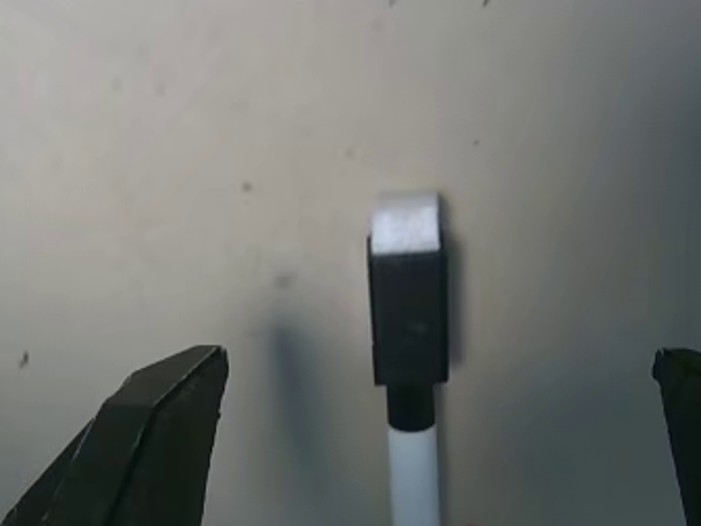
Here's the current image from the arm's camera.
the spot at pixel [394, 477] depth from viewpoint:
152 mm
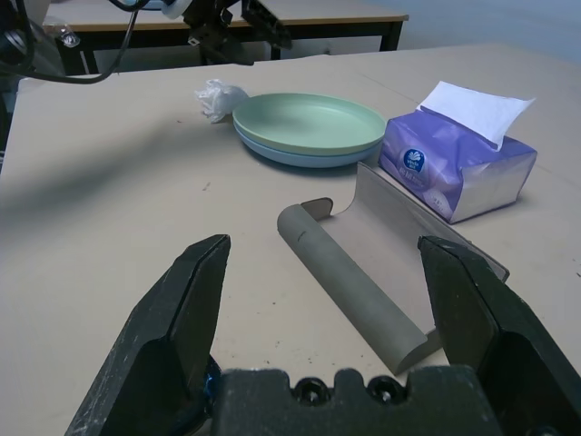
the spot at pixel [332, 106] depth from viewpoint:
505 mm
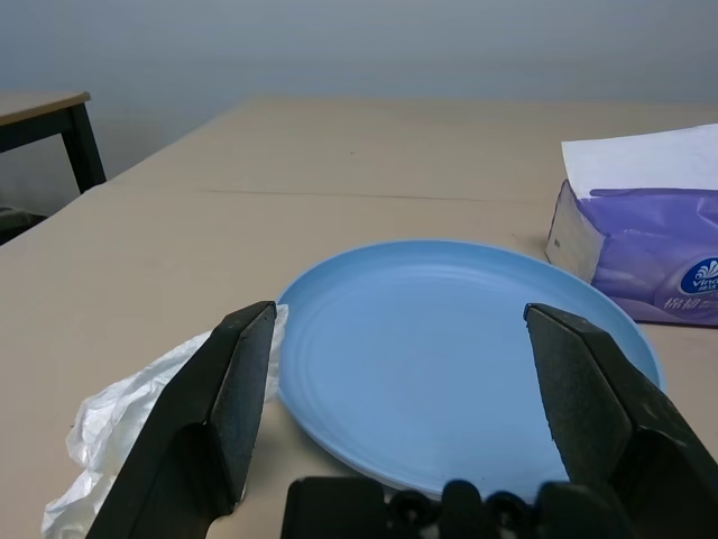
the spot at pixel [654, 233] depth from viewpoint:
242 mm
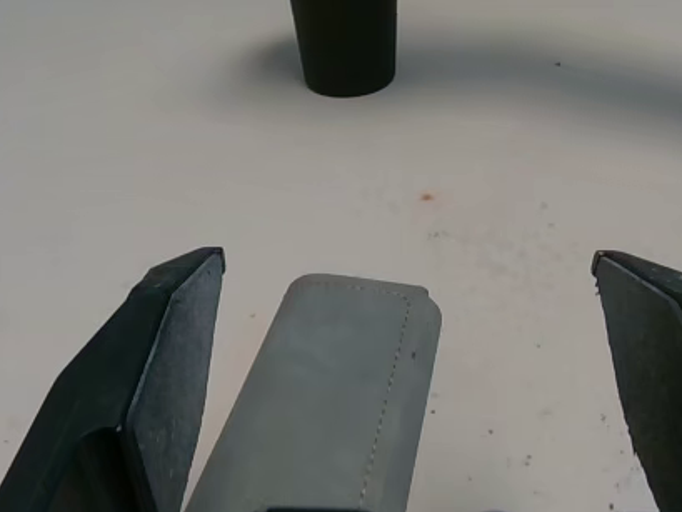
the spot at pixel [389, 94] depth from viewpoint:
399 mm
